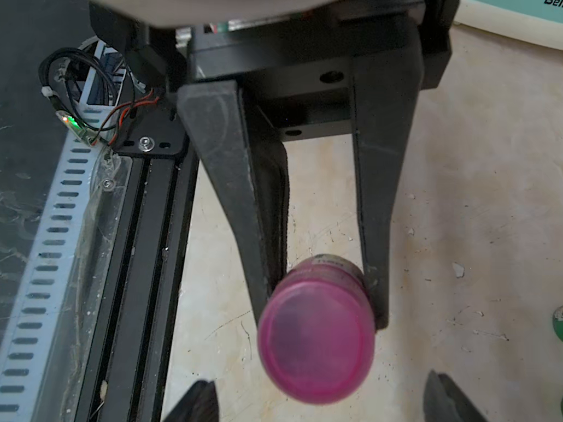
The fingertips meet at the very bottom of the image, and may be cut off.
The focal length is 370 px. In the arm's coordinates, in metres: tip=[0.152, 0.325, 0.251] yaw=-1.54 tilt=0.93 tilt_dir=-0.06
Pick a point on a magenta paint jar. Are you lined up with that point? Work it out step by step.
Magenta paint jar: at (318, 320)
Where the gripper would land if it went straight down: (318, 398)
Offset right in the picture ≈ -0.001 m
Offset up in the picture ≈ 0.018 m
Picture right, in the arm's axes = (cos(yaw), sin(yaw)) = (cos(-1.54), sin(-1.54)) = (0.031, -1.000)
Picture up, in the arm's axes = (-sin(yaw), cos(yaw)) = (1.000, 0.031)
Move = offset right · picture right + offset up · picture up = -0.001 · (0.031, -1.000) + 0.018 · (1.000, 0.031) = (0.018, 0.002) m
Goal = tip + move = (0.152, 0.325) + (0.018, 0.002) = (0.170, 0.327) m
Distance to move = √(0.018² + 0.002²) = 0.018 m
Lined up (within 0.02 m)? 0.018 < 0.02, so yes
